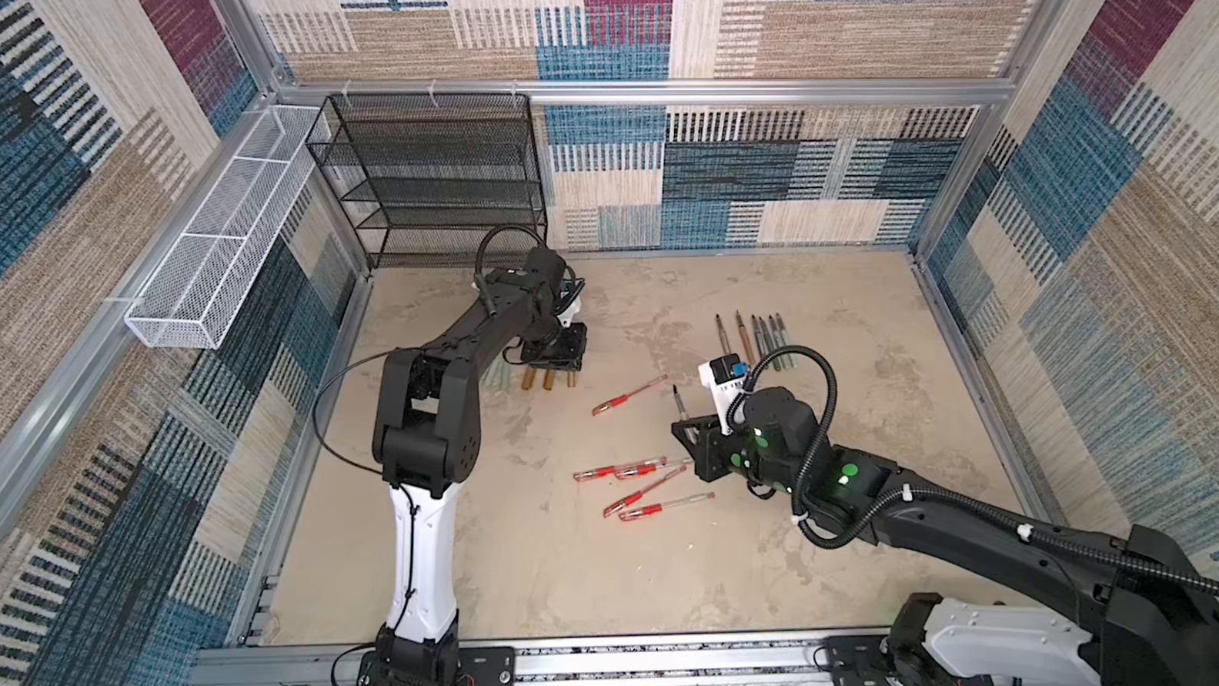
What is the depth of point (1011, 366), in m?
0.999
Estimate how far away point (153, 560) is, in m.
0.709
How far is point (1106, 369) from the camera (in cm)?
80.1
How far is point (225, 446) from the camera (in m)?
0.836
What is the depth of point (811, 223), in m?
1.223
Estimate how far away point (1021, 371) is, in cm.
97.4
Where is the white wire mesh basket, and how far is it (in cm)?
(188, 297), 71.3 cm
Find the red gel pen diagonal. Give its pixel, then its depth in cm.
(632, 497), 89.7 cm
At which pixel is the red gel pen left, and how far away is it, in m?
(616, 473), 0.921 m
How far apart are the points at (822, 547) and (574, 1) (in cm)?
79.2
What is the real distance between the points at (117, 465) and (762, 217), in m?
1.089
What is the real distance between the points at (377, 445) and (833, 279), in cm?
92.6
